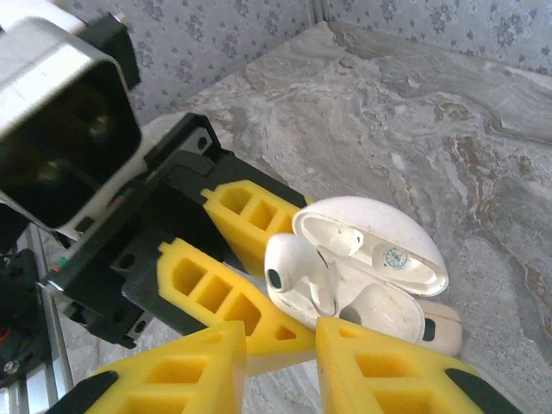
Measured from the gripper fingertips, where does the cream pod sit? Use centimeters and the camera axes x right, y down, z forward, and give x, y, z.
(2.3, -1.9, 1.2)
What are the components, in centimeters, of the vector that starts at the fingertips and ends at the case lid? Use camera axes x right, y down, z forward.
(2.4, -2.8, 0.4)
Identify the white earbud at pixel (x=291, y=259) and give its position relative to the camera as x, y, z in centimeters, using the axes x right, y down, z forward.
(0.4, 1.5, 9.6)
